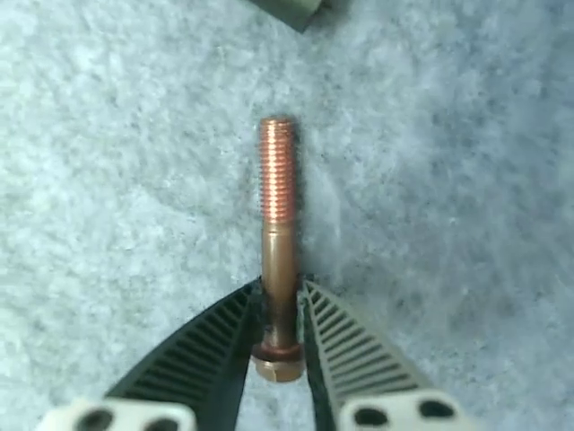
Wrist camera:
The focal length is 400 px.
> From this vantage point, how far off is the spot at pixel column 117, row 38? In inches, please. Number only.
3.8
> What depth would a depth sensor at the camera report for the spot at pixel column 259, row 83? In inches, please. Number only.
4.0
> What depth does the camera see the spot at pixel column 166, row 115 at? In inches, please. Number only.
4.1
